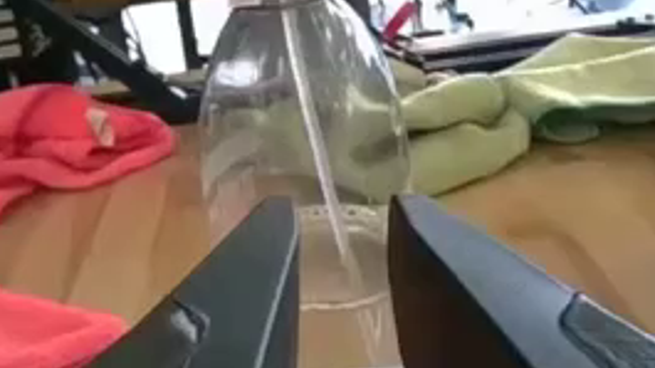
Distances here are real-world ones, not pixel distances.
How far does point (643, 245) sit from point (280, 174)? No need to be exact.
Roughly 0.27 metres in a straight line.
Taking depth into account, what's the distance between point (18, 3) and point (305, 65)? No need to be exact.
About 0.52 metres apart.
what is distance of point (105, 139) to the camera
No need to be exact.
The depth is 0.62 metres.
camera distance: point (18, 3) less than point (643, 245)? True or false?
False.
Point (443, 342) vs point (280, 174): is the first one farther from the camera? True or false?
False.
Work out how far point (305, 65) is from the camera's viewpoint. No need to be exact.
0.27 metres from the camera.
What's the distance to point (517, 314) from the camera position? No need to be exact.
I'd estimate 0.07 metres.
